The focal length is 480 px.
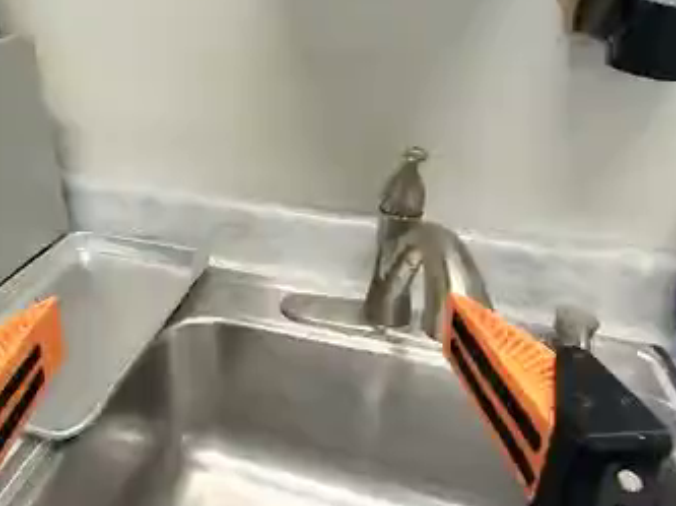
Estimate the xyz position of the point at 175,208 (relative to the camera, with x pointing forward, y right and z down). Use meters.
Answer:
(0.679, -0.238, -0.063)

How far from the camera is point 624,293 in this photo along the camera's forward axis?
64.8 cm

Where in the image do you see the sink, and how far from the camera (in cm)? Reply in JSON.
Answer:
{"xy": [252, 472], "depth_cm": 65.1}

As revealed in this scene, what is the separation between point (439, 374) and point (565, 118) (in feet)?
1.040

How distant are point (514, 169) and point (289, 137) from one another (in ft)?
0.904

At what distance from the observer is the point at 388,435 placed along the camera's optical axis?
2.043ft

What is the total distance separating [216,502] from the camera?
62.1cm

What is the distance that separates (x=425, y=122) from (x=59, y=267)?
1.755ft

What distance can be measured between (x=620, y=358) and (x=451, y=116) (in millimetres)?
331

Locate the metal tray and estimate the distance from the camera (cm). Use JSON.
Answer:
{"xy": [120, 301], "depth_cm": 60.5}

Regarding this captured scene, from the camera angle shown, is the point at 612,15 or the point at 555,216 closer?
the point at 612,15

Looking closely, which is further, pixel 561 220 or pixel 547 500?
pixel 561 220

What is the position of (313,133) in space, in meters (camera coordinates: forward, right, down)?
(0.623, -0.033, -0.155)

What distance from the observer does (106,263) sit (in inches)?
26.52

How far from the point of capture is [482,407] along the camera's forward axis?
169 mm

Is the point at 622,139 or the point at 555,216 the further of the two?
the point at 555,216

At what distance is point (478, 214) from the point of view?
652 millimetres

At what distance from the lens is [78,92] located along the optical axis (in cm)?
63.3

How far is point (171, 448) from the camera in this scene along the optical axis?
61.7 centimetres
